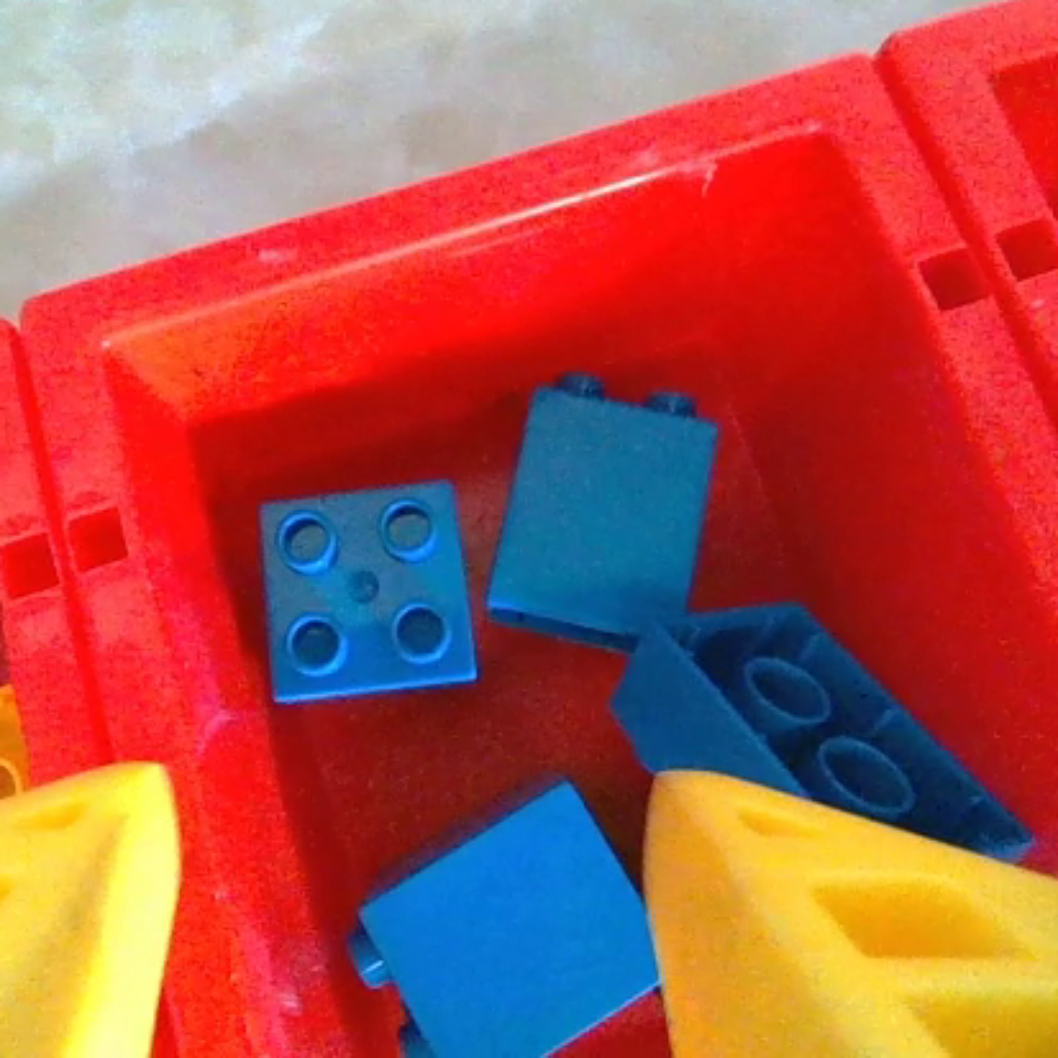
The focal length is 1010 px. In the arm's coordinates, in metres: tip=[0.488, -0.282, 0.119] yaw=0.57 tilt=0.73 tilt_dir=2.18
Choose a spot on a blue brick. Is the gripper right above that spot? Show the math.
Blue brick: pixel (511, 926)
Spot straight below the gripper: (427, 778)
Offset right in the picture ~ 0.013 m
Offset up in the picture ~ -0.020 m
Picture right, in the arm's axes = (cos(yaw), sin(yaw)) = (cos(0.57), sin(0.57)) = (0.842, 0.540)
Picture up, in the arm's axes = (-sin(yaw), cos(yaw)) = (-0.540, 0.842)
Move = offset right * picture right + offset up * picture up = 0.013 * (0.842, 0.540) + (-0.020) * (-0.540, 0.842) = (0.022, -0.010) m
Target = tip + move = (0.488, -0.282) + (0.022, -0.010) = (0.510, -0.292) m
Length of the move = sqrt(0.022**2 + (-0.010)**2) = 0.024 m
Lined up (within 0.02 m)? 0.024 >= 0.02, so no
